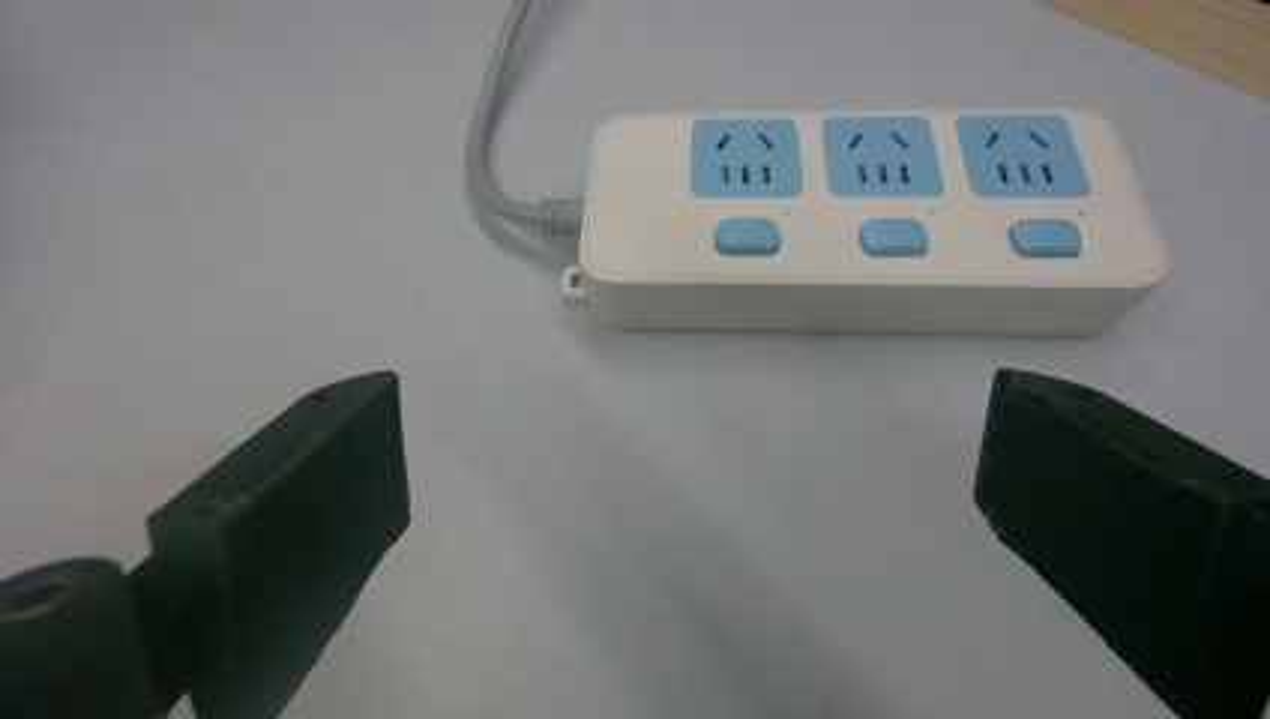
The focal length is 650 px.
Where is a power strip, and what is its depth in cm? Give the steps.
Position in the image: (951, 220)
Edge pixels: (585, 223), (1151, 223)
Span in the image = 1151 - 585 = 566 px
True span ≈ 16.3 cm
Distance = focal length * true span / span in the image = 650 * 16.3 / 566 = 18.7 cm
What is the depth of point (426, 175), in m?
0.255
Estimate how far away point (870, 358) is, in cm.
20.2
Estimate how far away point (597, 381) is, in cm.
20.5
